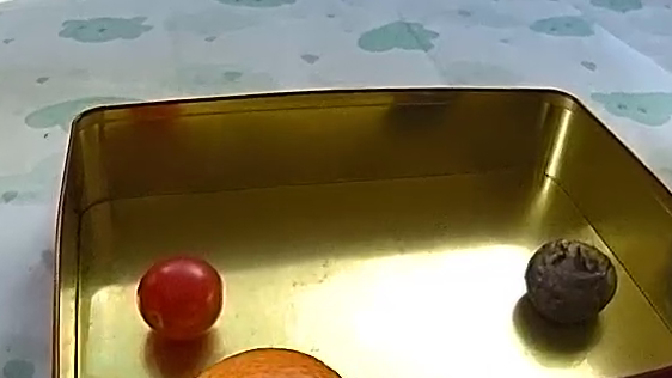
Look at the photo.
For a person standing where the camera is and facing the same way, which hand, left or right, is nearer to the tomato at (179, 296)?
left
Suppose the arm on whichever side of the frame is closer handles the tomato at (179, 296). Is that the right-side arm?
no
